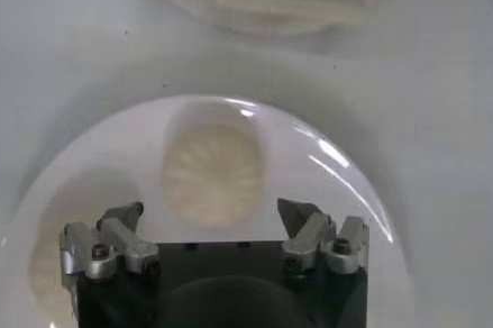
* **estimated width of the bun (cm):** 8
